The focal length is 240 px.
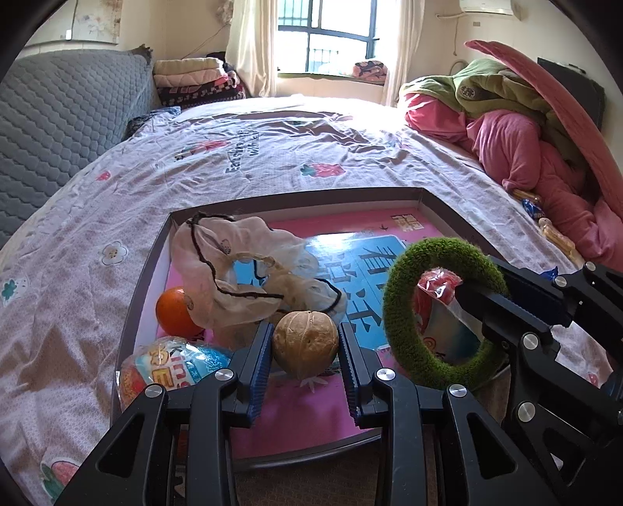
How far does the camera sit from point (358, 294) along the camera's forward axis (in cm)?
17.8

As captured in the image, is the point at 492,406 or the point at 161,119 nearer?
the point at 492,406

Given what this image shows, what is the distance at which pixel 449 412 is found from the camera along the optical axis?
55 millimetres

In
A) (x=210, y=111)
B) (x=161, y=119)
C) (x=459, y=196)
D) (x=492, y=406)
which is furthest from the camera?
(x=210, y=111)

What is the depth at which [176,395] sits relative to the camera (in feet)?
0.216

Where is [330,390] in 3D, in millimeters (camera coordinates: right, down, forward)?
(13, 70, 124)

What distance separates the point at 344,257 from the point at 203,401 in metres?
0.170

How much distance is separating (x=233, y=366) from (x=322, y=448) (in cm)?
6.8

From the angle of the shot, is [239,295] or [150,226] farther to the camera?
[150,226]

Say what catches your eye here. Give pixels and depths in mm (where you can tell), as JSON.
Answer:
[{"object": "snack cup", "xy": [171, 366], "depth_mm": 84}, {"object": "tan walnut-like ball", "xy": [305, 342], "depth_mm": 100}, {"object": "grey quilted headboard", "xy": [58, 116]}, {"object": "shallow box lid", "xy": [436, 202], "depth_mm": 251}, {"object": "red-and-white snack packet", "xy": [440, 311], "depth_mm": 113}]

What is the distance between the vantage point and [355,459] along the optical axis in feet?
0.309

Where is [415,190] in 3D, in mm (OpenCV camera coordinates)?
(134, -96, 268)

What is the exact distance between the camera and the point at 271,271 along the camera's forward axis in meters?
0.141

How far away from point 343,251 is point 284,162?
0.237 metres

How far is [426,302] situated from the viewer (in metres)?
0.119

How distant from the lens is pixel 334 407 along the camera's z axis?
0.117 m

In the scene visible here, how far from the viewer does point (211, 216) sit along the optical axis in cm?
13.9

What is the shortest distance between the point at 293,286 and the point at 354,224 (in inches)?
5.32
